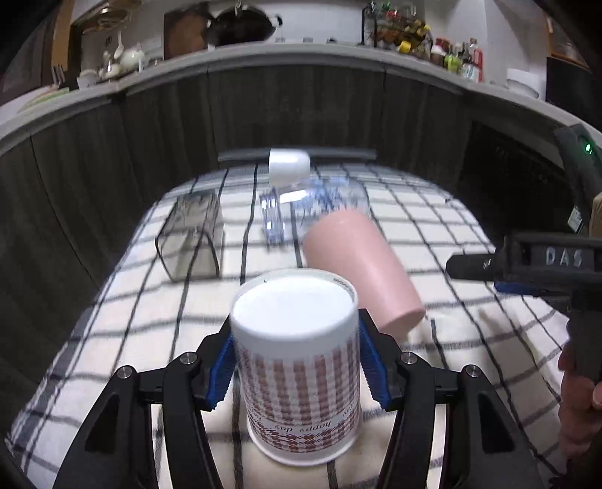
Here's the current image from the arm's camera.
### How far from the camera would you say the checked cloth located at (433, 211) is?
About 350 mm

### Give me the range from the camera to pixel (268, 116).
About 681 mm

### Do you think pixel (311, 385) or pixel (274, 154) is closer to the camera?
Pixel (311, 385)

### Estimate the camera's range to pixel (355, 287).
About 158 mm

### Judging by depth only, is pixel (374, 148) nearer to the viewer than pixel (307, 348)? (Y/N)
N

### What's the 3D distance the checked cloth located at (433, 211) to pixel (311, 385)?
About 380 mm

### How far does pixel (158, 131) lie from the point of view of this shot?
About 656 mm

